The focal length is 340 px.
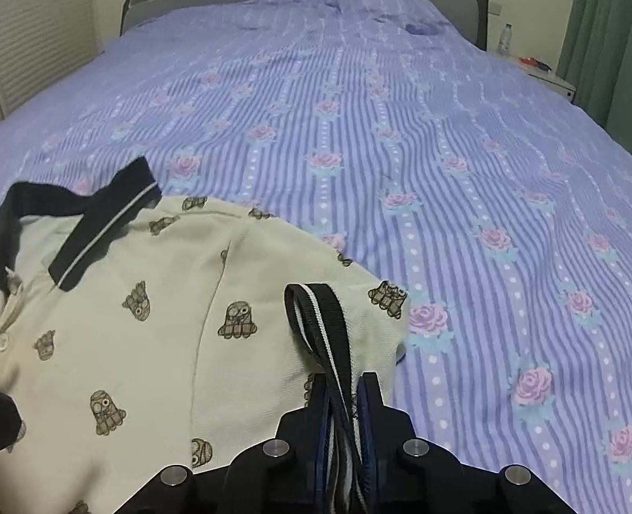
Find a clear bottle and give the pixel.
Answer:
(504,38)

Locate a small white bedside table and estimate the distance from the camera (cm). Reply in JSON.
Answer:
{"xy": [547, 78], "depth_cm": 127.6}

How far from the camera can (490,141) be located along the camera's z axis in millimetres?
276

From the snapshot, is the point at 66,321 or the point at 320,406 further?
the point at 66,321

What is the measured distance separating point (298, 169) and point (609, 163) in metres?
0.39

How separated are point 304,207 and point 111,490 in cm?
17.7

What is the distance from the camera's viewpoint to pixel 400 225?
7.41 inches

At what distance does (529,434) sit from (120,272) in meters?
0.22

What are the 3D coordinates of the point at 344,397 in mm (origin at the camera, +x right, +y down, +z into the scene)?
(9, 43, 98)

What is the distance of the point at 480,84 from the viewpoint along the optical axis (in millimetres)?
435

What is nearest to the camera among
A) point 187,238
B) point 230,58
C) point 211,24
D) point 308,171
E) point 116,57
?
point 187,238

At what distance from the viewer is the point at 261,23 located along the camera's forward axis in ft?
2.84

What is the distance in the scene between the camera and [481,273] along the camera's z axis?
16.5 cm

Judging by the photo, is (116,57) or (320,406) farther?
(116,57)

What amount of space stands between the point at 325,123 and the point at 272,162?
76mm

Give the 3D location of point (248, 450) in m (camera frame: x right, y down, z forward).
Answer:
(-0.017, 0.046, 0.072)

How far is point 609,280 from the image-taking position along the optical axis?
16.0 cm

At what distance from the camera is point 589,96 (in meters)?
1.11

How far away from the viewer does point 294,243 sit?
0.17m
